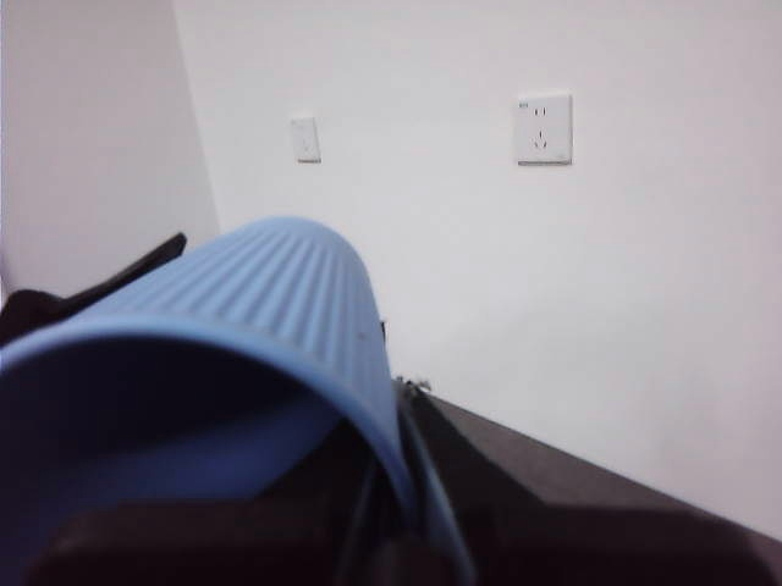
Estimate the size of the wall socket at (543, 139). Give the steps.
Physical size ~ 8.9 cm
Edges: (543, 95), (543, 165)
Apparent size = 165 - 95 = 70 px
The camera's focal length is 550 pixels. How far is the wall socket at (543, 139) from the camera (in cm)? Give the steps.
Depth = focal length * physical size / apparent size = 550 * 8.9 / 70 = 69.9 cm
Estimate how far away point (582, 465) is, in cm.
86.0
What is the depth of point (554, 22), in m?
0.674
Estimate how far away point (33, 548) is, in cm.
11.9
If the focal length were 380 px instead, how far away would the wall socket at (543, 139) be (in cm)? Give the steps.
Depth = focal length * physical size / apparent size = 380 * 8.9 / 70 = 48.3 cm
